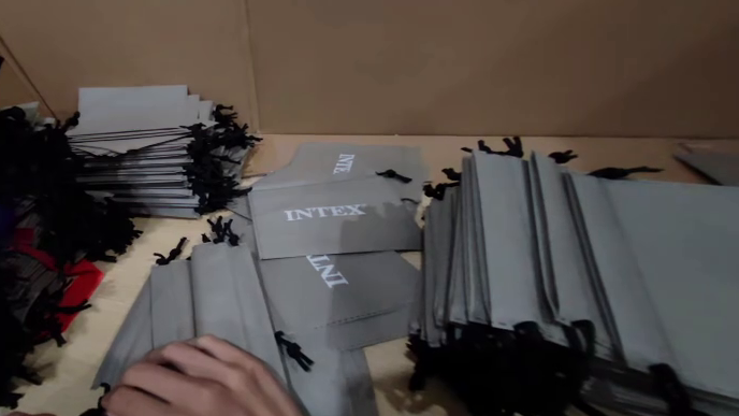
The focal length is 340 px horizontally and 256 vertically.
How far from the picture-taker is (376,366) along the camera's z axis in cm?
28.0

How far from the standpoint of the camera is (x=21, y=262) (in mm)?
204

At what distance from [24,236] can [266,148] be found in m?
0.417

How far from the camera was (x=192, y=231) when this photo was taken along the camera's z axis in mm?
368

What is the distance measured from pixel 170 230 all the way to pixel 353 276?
227mm

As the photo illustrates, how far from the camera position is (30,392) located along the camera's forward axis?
190 millimetres

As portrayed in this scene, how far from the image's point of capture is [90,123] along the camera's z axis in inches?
15.40

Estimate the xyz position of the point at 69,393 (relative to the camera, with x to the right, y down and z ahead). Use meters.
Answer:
(-0.231, 0.207, 0.201)

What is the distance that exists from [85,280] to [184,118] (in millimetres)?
334

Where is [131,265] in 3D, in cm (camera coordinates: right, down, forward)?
(-25.4, 8.7, 31.6)

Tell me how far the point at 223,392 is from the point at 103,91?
589 mm

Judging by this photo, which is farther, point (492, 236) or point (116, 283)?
point (116, 283)

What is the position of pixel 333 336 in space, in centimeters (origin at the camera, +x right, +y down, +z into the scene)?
(-2.7, 13.9, 28.7)

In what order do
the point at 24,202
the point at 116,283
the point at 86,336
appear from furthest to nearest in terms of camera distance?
the point at 116,283 > the point at 86,336 > the point at 24,202

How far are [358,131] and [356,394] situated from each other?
493mm

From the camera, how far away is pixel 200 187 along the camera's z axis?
1.227 ft

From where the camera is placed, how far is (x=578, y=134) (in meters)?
0.621

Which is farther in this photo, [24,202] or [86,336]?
[86,336]

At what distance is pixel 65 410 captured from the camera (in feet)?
0.629

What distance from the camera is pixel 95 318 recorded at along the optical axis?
255mm

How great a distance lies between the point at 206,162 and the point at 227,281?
0.189 metres

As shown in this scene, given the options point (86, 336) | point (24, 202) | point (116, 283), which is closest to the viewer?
point (24, 202)

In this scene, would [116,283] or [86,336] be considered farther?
[116,283]
